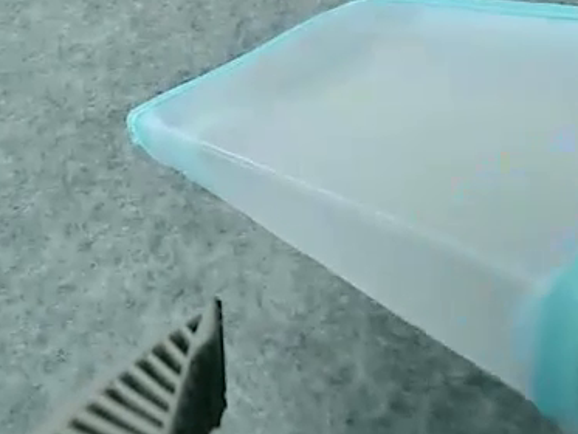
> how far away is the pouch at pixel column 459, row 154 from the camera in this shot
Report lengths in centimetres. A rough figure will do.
22 centimetres.
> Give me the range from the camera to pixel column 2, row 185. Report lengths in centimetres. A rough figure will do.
It's roughly 29 centimetres from the lens.
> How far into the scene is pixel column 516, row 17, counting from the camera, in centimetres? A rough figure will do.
It's 29 centimetres away.
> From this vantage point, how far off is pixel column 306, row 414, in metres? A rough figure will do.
Depth: 0.22 metres.
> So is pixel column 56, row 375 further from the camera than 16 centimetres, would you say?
yep
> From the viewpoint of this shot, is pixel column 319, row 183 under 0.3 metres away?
yep
